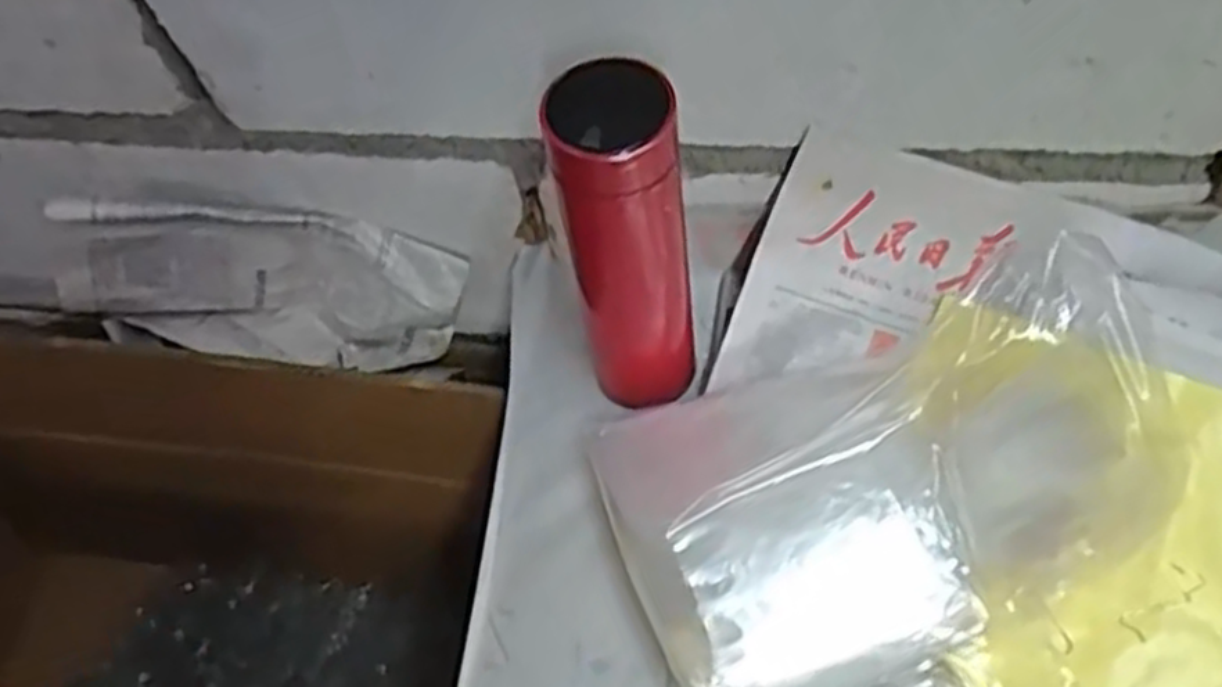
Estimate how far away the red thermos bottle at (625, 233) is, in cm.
57.1
